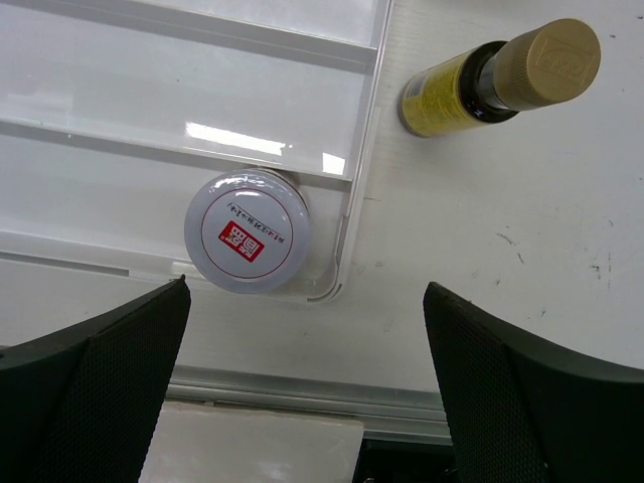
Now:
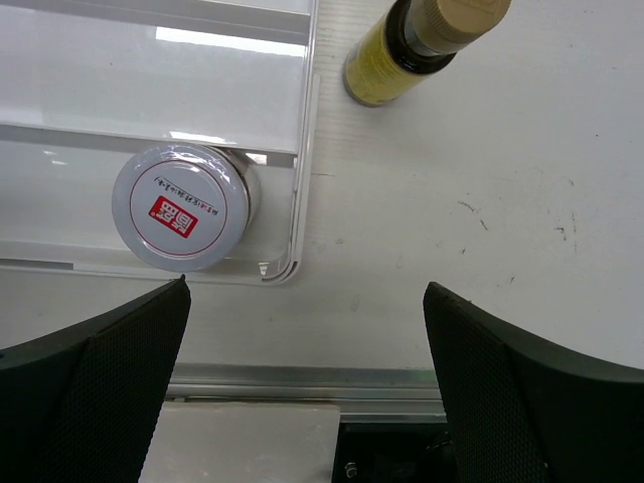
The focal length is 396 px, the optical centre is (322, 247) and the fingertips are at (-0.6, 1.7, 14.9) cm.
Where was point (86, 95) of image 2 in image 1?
[153, 109]
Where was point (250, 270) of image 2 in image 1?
[296, 289]
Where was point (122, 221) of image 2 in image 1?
[192, 242]
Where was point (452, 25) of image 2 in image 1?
[535, 90]
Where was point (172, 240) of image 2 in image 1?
[238, 263]
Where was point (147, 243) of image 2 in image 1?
[213, 263]
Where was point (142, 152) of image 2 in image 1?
[216, 176]
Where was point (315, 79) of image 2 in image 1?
[376, 112]
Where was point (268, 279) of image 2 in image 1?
[313, 299]
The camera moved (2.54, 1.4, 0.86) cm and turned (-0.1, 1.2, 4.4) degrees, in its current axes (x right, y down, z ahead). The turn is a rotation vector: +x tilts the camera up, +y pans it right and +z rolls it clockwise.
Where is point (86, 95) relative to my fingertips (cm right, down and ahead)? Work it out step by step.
In image 1: (153, 109)
Lens distortion: small
Corrected for the turn = (153, 109) rotated by (0.1, -1.2, -4.4) degrees = (133, 121)
Disparity in x = 133 − 86 = 47 px
Pixels from centre = 133 − 322 = -189 px
Depth = (focal length × move right − pixels from centre × move ahead) / disparity = (396 × 2.54 − (-189) × 0.86) / 47 = (1005.84 − (-162.54)) / 47 = 1168.38 / 47 = 24.9 cm
Right of the camera ≈ -15.1 cm
Down from the camera ≈ -9.7 cm
Offset = (right, down, depth) − fingertips = (-15.1, -9.7, 24.9) − (-0.6, 1.7, 14.9) = (-14.5, -11.4, 10.0) cm
Is that point where the fingertips would close? no
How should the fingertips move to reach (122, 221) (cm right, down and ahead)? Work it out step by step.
In image 1: (192, 242)
Lens distortion: small
Corrected for the turn = (192, 242) rotated by (0.1, -1.2, -4.4) degrees = (183, 252)
Disparity in x = 183 − 122 = 61 px
Pixels from centre = 183 − 322 = -139 px
Depth = (focal length × move right − pixels from centre × move ahead) / disparity = (396 × 2.54 − (-139) × 0.86) / 61 = (1005.84 − (-119.54)) / 61 = 1125.38 / 61 = 18.4 cm
Right of the camera = (x − centre x) × depth / focal length = (122 − 322) × 18.4 / 396 = -9.3 cm
Down from the camera = (y − centre y) × depth / focal length = (221 − 247) × 18.4 / 396 = -1.2 cm
Offset = (right, down, depth) − fingertips = (-9.3, -1.2, 18.4) − (-0.6, 1.7, 14.9) = (-8.7, -2.9, 3.5) cm
Is that point where the fingertips would close? no
